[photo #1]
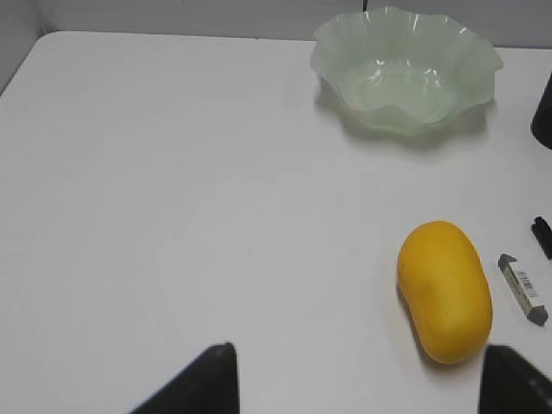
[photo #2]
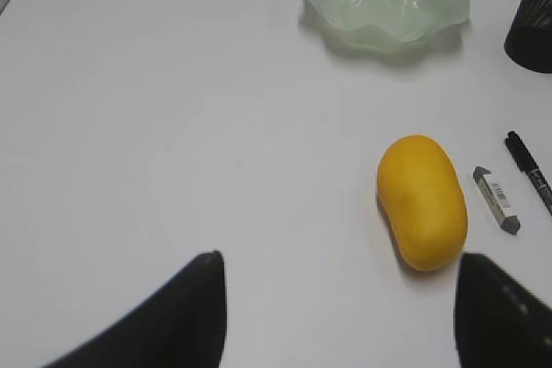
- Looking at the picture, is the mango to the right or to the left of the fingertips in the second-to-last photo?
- right
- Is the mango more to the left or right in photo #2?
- right
